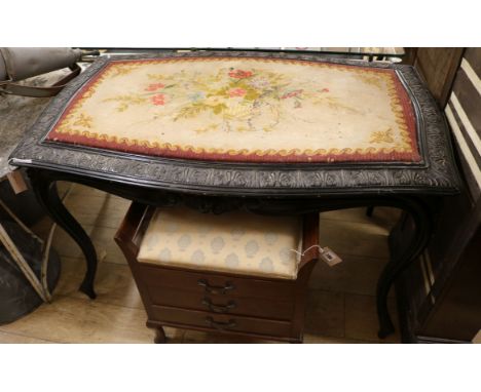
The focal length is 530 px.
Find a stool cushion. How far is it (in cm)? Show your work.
Pixel: (224, 242)
Opposite edges: (144, 236), (300, 248)
Apparent size = sqrt((300 - 144)**2 + (248 - 236)**2) = 156 px
True size ~ 42.0 cm
Depth = focal length * true size / apparent size = 530 * 42.0 / 156 = 142.7 cm
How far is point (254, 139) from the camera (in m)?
1.357
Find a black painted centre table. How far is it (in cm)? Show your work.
Pixel: (248, 141)
Opposite edges: (29, 131), (451, 153)
Apparent size = sqrt((451 - 29)**2 + (153 - 131)**2) = 423 px
True size ~ 111.1 cm
Depth = focal length * true size / apparent size = 530 * 111.1 / 423 = 139.2 cm
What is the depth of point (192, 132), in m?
1.385
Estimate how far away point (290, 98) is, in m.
1.488
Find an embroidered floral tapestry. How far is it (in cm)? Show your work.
Pixel: (244, 110)
Opposite edges: (68, 107), (413, 116)
Apparent size = sqrt((413 - 68)**2 + (116 - 107)**2) = 345 px
True size ~ 94.8 cm
Depth = focal length * true size / apparent size = 530 * 94.8 / 345 = 145.6 cm
